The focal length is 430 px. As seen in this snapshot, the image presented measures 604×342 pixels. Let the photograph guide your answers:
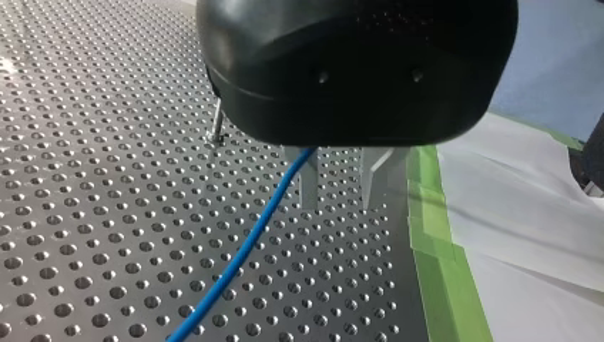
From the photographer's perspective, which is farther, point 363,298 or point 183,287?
point 363,298

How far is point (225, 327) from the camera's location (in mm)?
249

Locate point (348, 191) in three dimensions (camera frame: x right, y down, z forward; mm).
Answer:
(39, 7, 403)

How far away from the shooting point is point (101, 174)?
12.99 inches

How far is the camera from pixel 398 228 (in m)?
0.379

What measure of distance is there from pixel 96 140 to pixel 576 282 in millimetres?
442

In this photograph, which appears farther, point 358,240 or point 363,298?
point 358,240

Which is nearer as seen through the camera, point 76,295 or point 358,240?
point 76,295

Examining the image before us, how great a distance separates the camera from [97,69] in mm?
456

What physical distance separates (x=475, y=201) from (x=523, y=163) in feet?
0.663

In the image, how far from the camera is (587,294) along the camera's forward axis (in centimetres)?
38.7

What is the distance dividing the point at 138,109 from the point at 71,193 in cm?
13.8

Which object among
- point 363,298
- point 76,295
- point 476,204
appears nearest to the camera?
point 76,295

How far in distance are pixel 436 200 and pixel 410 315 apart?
171 millimetres

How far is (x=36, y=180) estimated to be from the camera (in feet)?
0.991

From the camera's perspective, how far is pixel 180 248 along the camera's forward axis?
0.287 metres

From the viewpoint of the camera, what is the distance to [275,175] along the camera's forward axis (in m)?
0.389

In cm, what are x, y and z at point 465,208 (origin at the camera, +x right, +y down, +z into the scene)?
(16.3, 2.5, 44.8)

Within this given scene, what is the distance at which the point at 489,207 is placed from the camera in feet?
1.549

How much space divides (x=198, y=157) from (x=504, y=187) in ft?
1.210

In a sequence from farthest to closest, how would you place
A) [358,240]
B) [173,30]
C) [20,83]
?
[173,30] > [20,83] > [358,240]

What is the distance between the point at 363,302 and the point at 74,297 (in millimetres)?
177

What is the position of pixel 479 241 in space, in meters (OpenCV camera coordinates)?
(0.161, 0.053, 0.405)
